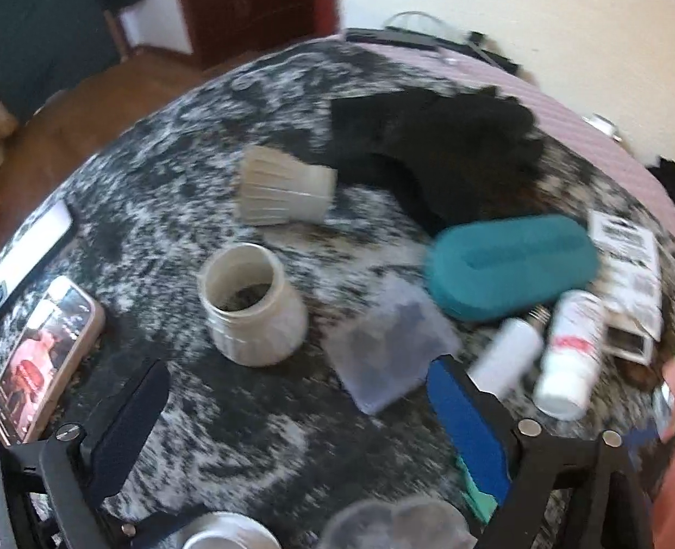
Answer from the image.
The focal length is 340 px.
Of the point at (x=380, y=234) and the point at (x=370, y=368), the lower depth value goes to the point at (x=370, y=368).
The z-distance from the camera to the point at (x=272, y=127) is thirty-two centimetres.
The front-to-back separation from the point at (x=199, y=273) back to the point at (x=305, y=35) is one hundred thirty centimetres.
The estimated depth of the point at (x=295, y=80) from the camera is thirty-eight centimetres.
